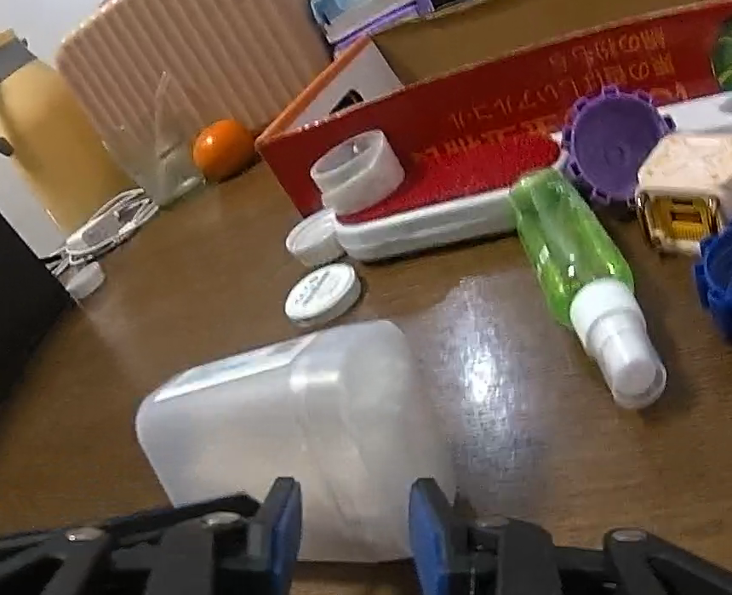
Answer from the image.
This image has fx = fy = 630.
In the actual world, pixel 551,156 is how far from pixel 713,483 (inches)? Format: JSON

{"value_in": 7.1}

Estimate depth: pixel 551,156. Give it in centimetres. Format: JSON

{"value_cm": 28.6}

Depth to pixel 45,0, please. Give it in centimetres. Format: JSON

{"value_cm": 272.8}

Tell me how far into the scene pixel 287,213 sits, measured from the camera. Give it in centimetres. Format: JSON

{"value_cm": 46.7}

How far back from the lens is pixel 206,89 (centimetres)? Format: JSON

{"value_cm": 65.0}

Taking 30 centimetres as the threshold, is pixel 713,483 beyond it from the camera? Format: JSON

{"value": false}

